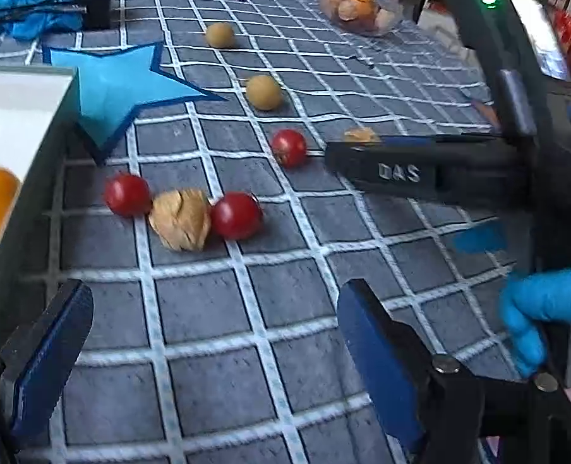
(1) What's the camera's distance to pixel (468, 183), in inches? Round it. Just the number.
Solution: 5
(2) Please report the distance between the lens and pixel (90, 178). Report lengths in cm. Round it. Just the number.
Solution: 19
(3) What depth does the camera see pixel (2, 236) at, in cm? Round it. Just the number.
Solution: 11
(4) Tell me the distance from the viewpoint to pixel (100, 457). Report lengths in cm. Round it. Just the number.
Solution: 11
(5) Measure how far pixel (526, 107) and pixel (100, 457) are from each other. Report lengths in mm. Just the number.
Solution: 195
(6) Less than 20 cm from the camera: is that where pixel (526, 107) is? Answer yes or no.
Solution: Yes
